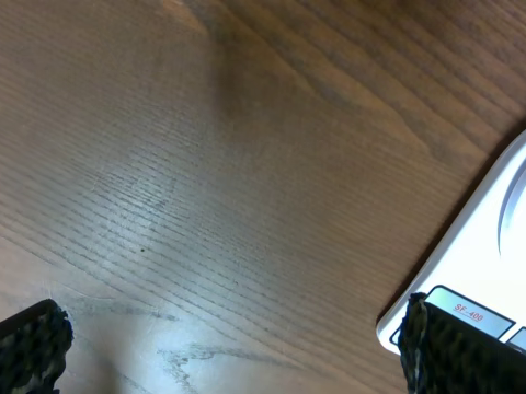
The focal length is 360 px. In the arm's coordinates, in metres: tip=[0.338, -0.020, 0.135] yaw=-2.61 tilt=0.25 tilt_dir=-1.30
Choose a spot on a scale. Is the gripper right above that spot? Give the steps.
Scale: pixel (486, 278)
Spot straight below the gripper: (220, 201)
Offset right in the image ≈ 0.173 m
Offset up in the image ≈ -0.046 m
Image right, in the arm's axes = (cos(yaw), sin(yaw)) = (cos(-2.61), sin(-2.61)) = (-0.862, -0.507)
Image up, in the arm's axes = (-sin(yaw), cos(yaw)) = (0.507, -0.862)
Move = offset right * image right + offset up * image up = 0.173 * (-0.862, -0.507) + (-0.046) * (0.507, -0.862) = (-0.172, -0.048) m
Goal = tip + move = (0.338, -0.020) + (-0.172, -0.048) = (0.166, -0.068) m
Length of the move = sqrt((-0.172)^2 + (-0.048)^2) = 0.179 m
Lined up (within 0.02 m)? 0.179 >= 0.02, so no
